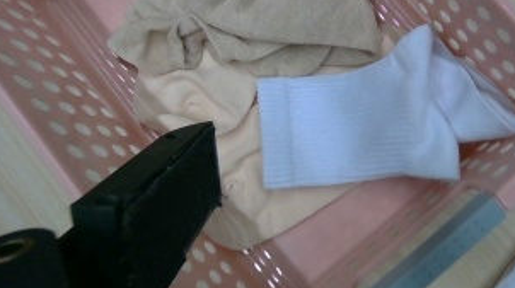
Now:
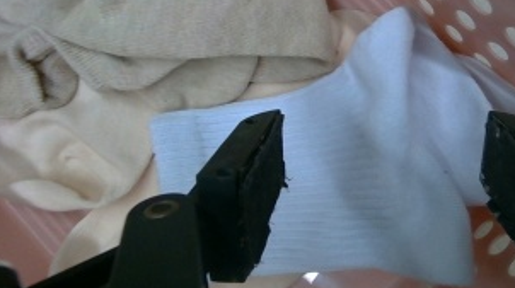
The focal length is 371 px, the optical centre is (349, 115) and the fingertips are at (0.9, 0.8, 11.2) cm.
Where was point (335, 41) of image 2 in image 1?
[378, 42]
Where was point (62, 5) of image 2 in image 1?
[212, 3]
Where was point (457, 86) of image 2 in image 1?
[455, 72]
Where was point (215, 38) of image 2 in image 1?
[311, 32]
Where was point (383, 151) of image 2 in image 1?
[411, 106]
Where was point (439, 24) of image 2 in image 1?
[445, 37]
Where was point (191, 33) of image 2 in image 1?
[296, 28]
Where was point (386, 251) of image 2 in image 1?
[409, 162]
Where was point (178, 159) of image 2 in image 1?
[273, 108]
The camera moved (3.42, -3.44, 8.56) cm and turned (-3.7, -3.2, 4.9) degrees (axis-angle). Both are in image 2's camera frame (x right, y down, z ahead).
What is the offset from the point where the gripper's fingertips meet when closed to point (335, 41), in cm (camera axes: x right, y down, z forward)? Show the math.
Match in image 1: (378, 42)
Lens distortion: small
Corrected for the turn = (378, 42) rotated by (3.7, 3.2, -4.9) degrees = (392, 13)
Shift in x = 392 - 335 = 57 px
Pixels from centre = 392 - 349 = 43 px
Depth = (focal length × move right - pixels from centre × move ahead) / shift = (371 × 3.42 - 43 × 8.56) / 57 = (1268.82 - 368.08) / 57 = 900.74 / 57 = 15.8 cm
Right of the camera = (x - centre x) × depth / focal length = (335 - 349) × 15.8 / 371 = -0.6 cm
Down from the camera = (y - centre y) × depth / focal length = (41 - 115) × 15.8 / 371 = -3.2 cm
Offset = (right, down, depth) - fingertips = (-0.6, -3.2, 15.8) - (0.9, 0.8, 11.2) = (-1.5, -4.0, 4.6) cm
Would the fingertips close on that exact spot? no
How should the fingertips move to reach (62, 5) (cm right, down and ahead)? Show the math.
Match in image 1: (212, 3)
Lens distortion: small
Corrected for the turn = (212, 3) rotated by (3.7, 3.2, -4.9) degrees = (223, -10)
Shift in x = 223 - 62 = 161 px
Pixels from centre = 223 - 349 = -126 px
Depth = (focal length × move right - pixels from centre × move ahead) / shift = (371 × 3.42 - (-126) × 8.56) / 161 = (1268.82 - (-1078.56)) / 161 = 2347.38 / 161 = 14.6 cm
Right of the camera = (x - centre x) × depth / focal length = (62 - 349) × 14.6 / 371 = -11.3 cm
Down from the camera = (y - centre y) × depth / focal length = (5 - 115) × 14.6 / 371 = -4.3 cm
Offset = (right, down, depth) - fingertips = (-11.3, -4.3, 14.6) - (0.9, 0.8, 11.2) = (-12.2, -5.1, 3.4) cm
Would the fingertips close on that exact spot? no
